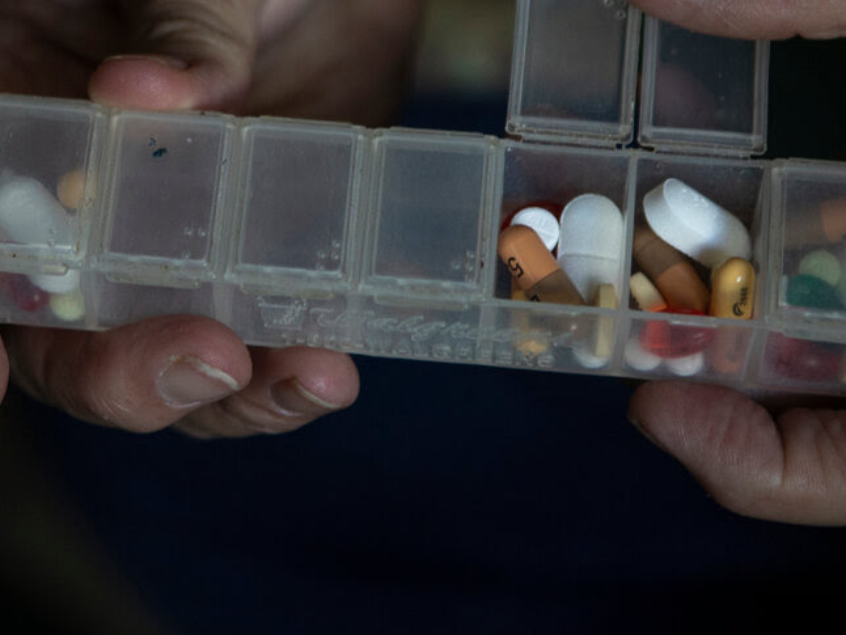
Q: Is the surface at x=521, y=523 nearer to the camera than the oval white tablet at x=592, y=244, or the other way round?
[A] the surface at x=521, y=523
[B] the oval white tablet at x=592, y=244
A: [B] the oval white tablet at x=592, y=244
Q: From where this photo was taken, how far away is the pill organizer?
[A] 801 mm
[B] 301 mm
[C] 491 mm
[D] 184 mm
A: [B] 301 mm
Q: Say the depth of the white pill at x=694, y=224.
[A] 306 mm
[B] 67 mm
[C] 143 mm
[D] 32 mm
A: [A] 306 mm
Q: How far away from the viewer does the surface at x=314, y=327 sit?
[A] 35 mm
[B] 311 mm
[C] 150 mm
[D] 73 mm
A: [B] 311 mm
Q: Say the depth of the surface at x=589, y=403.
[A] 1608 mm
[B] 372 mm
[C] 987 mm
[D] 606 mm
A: [B] 372 mm
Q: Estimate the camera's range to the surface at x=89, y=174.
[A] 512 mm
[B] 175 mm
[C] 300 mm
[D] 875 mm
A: [C] 300 mm
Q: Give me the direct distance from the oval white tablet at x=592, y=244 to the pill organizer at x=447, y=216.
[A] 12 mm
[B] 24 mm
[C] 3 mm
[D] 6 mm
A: [B] 24 mm
